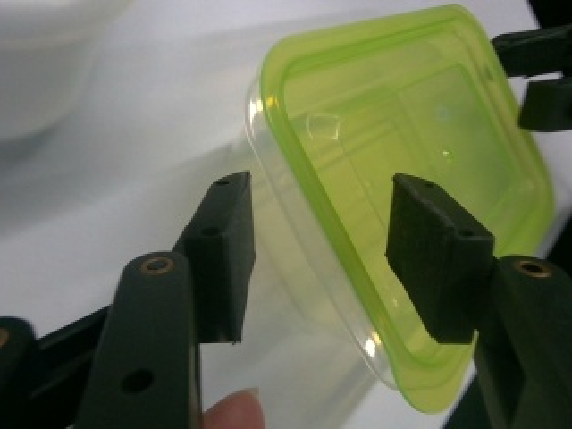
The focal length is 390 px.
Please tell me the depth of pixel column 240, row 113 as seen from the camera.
Roughly 15.4 cm from the viewpoint.
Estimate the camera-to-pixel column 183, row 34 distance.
I'd say 14.7 cm.
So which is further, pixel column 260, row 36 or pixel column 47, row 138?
The more distant is pixel column 260, row 36.
